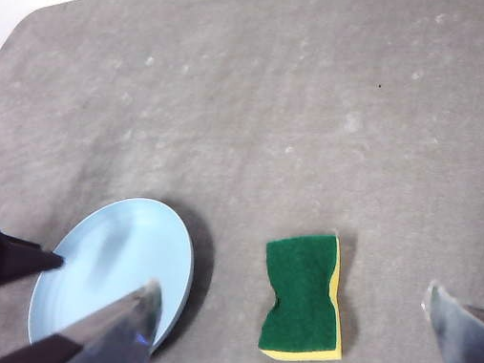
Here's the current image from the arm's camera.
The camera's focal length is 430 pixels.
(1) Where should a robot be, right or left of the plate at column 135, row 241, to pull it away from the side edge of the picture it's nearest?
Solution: right
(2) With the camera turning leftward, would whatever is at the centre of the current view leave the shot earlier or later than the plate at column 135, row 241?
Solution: earlier
